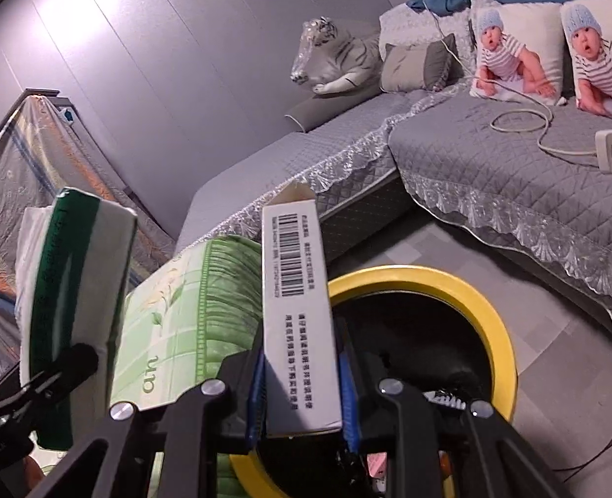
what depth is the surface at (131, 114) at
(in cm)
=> 157.0
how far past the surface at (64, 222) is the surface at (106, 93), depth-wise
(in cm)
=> 133.7
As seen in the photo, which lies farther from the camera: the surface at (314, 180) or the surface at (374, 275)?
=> surface at (314, 180)
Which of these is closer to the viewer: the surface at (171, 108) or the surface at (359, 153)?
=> surface at (359, 153)
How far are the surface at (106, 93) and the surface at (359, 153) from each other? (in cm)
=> 167.3
